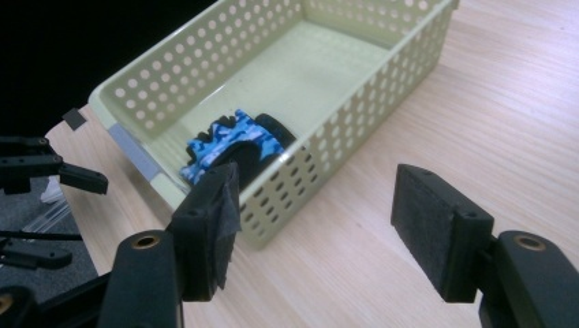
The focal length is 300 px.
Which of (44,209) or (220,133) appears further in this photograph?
(44,209)

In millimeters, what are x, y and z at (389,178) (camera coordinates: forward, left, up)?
(249, -85, -12)

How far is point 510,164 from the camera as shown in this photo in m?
0.231

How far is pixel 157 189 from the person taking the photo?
0.637 feet

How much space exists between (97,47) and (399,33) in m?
0.644

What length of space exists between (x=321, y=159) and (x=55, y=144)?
371 millimetres

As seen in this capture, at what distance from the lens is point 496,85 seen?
272 millimetres

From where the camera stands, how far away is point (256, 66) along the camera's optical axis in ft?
1.219

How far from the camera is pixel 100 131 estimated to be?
0.378 meters

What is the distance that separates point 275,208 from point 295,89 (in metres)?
0.166

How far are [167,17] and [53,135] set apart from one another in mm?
447

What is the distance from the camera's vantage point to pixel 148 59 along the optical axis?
0.971 feet

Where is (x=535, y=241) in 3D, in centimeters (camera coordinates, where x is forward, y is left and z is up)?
(6.5, -5.4, -1.7)

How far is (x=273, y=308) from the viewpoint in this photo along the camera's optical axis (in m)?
0.217

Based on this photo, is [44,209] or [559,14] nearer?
[559,14]

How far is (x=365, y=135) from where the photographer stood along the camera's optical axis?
263mm

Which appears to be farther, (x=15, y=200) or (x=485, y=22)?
(x=15, y=200)

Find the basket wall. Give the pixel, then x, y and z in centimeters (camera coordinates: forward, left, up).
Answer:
(354, 116), at (22.0, -4.8, 3.5)
